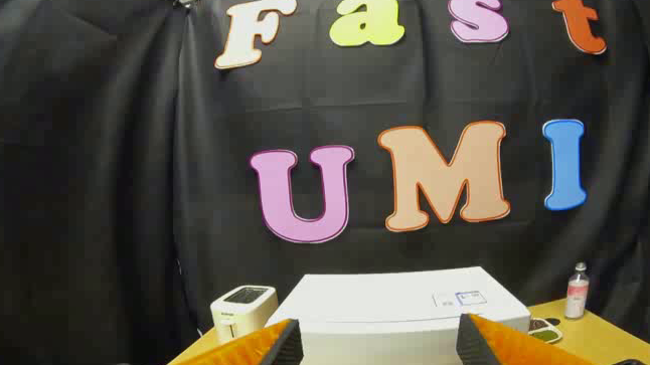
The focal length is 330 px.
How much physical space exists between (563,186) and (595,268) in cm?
33.6

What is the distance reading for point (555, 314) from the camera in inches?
25.78

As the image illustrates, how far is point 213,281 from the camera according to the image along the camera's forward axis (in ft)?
2.989

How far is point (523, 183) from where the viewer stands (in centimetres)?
75.8

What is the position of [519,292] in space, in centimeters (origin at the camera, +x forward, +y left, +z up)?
(76.5, -55.6, -37.3)

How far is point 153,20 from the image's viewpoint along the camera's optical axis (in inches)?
32.69

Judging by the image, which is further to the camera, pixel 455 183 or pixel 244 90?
pixel 244 90

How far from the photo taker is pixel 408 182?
0.810 metres

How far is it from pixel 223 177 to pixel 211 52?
1.482ft

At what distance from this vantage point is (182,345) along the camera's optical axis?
848mm

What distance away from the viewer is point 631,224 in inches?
25.97

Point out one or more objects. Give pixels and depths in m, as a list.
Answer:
- closed microwave oven (389, 351): 0.390 m
- bottle (578, 290): 0.584 m
- small white appliance (245, 308): 0.667 m

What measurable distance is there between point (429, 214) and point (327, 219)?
270 millimetres

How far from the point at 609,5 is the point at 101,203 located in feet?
5.658

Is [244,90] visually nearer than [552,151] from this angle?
No

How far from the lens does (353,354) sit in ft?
1.312

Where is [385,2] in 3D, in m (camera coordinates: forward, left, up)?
(0.832, -0.165, 0.628)
